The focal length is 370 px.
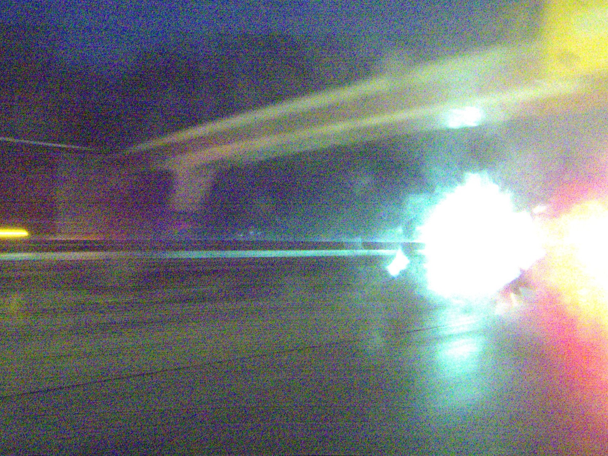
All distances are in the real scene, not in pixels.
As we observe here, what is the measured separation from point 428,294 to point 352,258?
3.32 metres

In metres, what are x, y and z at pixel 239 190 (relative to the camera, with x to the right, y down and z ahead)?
(-6.97, -3.91, 41.01)

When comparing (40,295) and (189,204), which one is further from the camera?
(189,204)

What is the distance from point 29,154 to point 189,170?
44.4 feet

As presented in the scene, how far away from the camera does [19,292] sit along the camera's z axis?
7.65 meters

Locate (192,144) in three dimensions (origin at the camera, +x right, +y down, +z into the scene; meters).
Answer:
(-7.58, -5.42, 26.06)

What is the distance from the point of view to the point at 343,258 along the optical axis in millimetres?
11545

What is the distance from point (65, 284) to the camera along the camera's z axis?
8.14 m

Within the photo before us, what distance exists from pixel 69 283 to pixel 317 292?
5.43m

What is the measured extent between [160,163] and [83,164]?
15160mm

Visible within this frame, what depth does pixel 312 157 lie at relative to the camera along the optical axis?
32.4 meters

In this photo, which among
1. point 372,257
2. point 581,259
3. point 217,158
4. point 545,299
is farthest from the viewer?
point 217,158

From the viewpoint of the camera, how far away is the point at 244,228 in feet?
97.2

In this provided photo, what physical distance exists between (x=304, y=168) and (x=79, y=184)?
20081 mm

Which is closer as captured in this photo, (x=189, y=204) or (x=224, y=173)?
(x=189, y=204)

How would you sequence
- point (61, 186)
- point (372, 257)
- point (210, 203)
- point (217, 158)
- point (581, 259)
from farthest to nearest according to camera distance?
point (210, 203) → point (217, 158) → point (61, 186) → point (581, 259) → point (372, 257)

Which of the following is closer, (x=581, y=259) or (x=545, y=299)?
(x=545, y=299)

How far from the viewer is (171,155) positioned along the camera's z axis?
28.5 m

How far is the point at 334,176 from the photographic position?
4358 centimetres

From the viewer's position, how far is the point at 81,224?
14617 mm

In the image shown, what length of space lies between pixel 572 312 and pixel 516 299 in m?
1.37

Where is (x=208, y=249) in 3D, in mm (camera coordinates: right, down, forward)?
(-2837, 622, 11336)

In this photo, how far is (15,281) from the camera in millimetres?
8064
